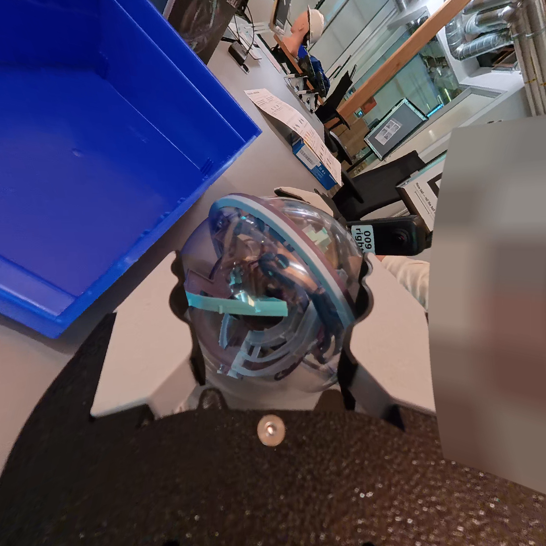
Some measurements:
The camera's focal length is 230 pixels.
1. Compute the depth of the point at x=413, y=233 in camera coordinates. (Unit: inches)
9.9in
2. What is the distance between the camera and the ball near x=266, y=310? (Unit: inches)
4.6in
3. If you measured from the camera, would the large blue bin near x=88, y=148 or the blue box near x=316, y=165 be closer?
the large blue bin
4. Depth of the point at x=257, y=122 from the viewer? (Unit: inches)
25.2in
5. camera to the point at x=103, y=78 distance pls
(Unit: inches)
11.1in
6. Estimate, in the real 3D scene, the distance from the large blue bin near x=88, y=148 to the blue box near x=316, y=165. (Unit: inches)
27.2in
